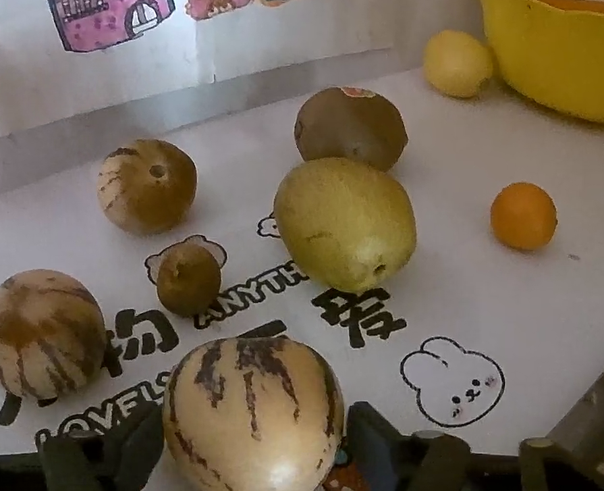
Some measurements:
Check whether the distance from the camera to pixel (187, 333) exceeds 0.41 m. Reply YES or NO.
NO
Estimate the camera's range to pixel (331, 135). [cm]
26.7 cm
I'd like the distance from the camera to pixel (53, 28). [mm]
255 mm
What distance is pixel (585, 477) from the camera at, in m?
0.071 m
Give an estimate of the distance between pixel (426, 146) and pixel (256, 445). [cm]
25.7 cm
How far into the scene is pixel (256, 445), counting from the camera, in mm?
117 mm
